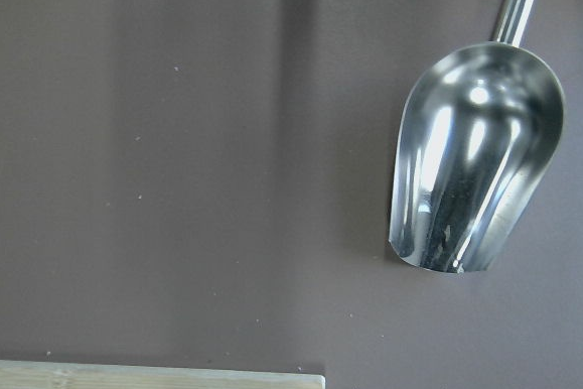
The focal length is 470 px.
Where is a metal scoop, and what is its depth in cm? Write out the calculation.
Position in the image: (480, 130)
Opposite edges: (407, 102), (548, 163)
Size in the image = sqrt((548 - 407)^2 + (163 - 102)^2) = 154 px
Physical size ≈ 9.6 cm
Distance = focal length * physical size / size in the image = 470 * 9.6 / 154 = 29.3 cm
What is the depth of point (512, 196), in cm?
30.0
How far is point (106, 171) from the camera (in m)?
0.34
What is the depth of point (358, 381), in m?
0.33
